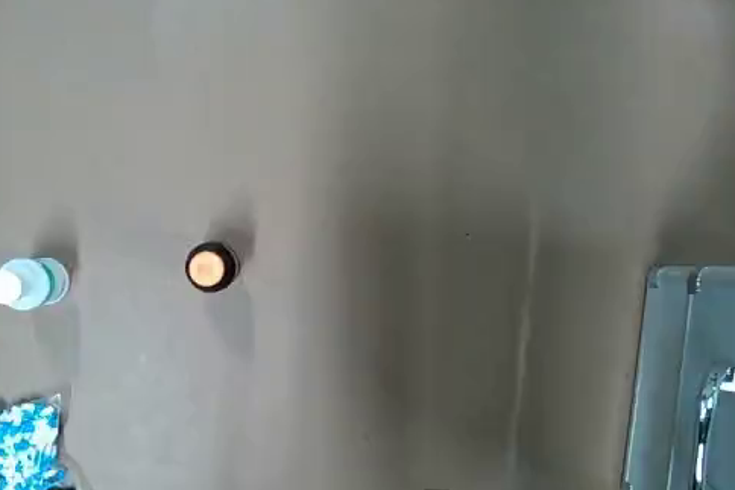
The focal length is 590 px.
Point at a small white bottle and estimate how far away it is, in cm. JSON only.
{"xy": [28, 284], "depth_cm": 50.4}
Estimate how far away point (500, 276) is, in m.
0.60
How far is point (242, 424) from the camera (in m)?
0.61
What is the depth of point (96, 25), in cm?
56.6
